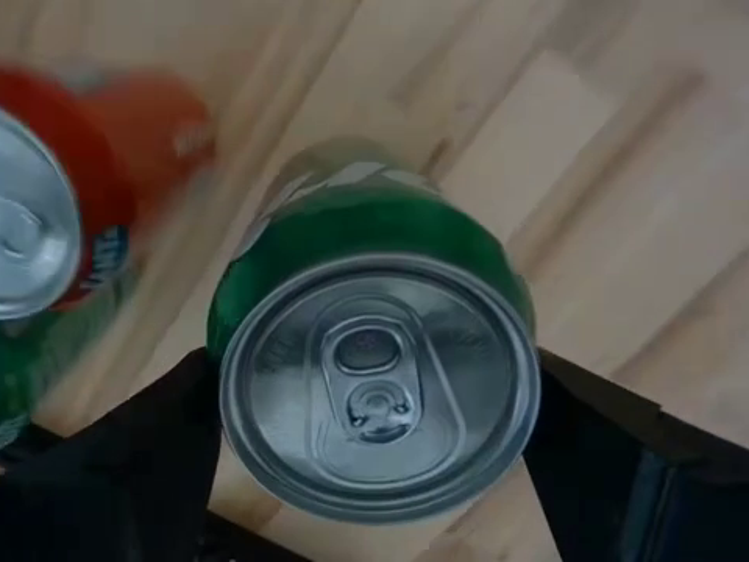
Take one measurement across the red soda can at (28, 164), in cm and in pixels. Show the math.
Physical span ≈ 6.0 cm
Edge pixels: (24, 315), (32, 70)
Span in pixels = √((32 − 24)² + (315 − 70)²) = 245 px
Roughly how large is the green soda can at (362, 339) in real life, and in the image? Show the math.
Physical span ≈ 6.1 cm
Edge pixels: (227, 268), (531, 428)
Span in pixels = √((531 − 227)² + (428 − 268)²) = 344 px
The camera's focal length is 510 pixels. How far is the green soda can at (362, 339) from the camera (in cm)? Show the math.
Distance = focal length × physical span ÷ span in pixels = 510 × 6.1 ÷ 344 = 9.0 cm
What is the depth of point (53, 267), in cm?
12.1
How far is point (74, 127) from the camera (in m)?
0.118
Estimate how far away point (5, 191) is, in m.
0.115
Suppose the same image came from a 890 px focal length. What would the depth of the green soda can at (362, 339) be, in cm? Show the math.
Distance = focal length × physical span ÷ span in pixels = 890 × 6.1 ÷ 344 = 15.8 cm
